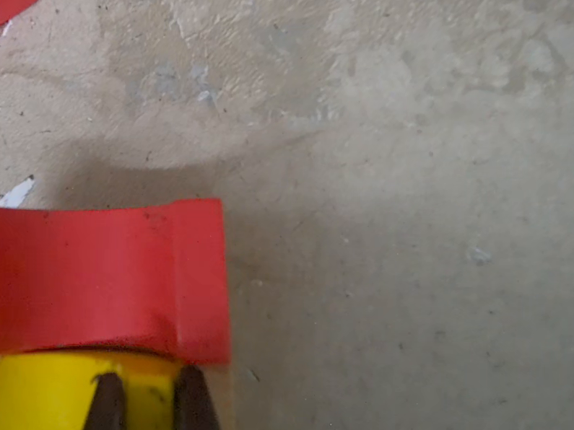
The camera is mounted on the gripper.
**Is the spot at pixel (519,409) at less than 88 mm from the camera? Yes or no?**
no

**Quick one: depth of the red arch at (85,281)? Tell me briefly.**
Its depth is about 106 mm.

**What is the direct line distance between the spot at pixel (519,409) and the red arch at (85,281)? Tell me briefly.**
About 108 mm, straight-line.

**So how far away from us is the spot at pixel (51,32) in this picture? Tell me briefly.**
About 141 mm.

**Is the spot at pixel (567,388) out past 64 mm from the camera? Yes or no?**
yes

